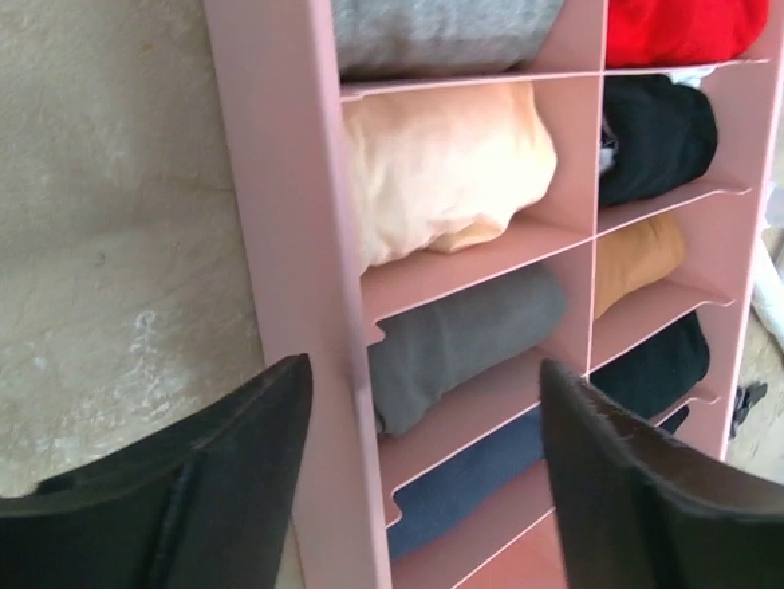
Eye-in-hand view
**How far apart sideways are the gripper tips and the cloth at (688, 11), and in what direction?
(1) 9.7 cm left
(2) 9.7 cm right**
(2) 9.7 cm right

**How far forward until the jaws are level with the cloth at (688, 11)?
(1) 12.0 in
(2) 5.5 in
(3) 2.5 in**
(2) 5.5 in

